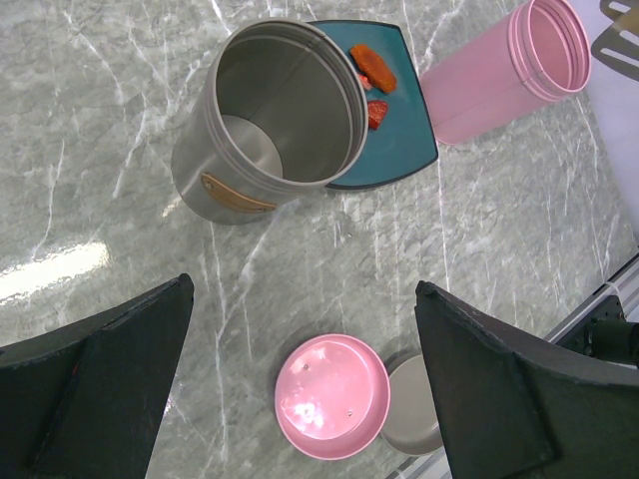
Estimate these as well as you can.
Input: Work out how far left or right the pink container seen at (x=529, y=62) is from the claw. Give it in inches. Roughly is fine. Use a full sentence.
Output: Centering the tool tip on the pink container seen at (x=529, y=62) calls for a sideways translation of 8in to the right.
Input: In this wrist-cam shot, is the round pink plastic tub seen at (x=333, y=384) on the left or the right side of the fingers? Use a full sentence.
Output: Horizontally, the round pink plastic tub seen at (x=333, y=384) is offset from the gripper to the right.
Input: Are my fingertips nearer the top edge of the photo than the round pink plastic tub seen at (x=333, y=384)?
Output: Yes.
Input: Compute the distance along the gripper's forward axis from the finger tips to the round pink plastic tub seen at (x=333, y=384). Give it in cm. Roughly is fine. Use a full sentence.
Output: Only counting the approach direction, the round pink plastic tub seen at (x=333, y=384) is forward of the fingertip plane by 6cm.
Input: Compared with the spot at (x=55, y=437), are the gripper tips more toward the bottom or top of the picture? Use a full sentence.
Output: The gripper tips are closer to the top edge than the spot at (x=55, y=437).
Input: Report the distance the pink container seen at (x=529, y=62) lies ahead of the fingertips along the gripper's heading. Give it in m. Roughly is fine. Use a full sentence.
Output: To be level with the pink container seen at (x=529, y=62), the gripper must still advance 0.29m.
